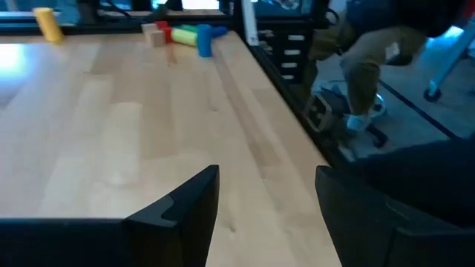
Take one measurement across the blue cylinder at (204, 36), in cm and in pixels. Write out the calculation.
Actual span: about 6.5 cm
Edges: (204, 24), (204, 56)
Span in pixels = 56 - 24 = 32 px
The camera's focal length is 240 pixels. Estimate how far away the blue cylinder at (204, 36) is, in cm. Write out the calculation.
Depth = focal length * actual span / span in pixels = 240 * 6.5 / 32 = 48.8 cm
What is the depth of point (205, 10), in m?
0.673
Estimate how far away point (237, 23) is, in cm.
61.9
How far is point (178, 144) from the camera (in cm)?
31.2
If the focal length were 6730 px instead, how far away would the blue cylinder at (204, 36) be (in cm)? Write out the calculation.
Depth = focal length * actual span / span in pixels = 6730 * 6.5 / 32 = 1367.0 cm
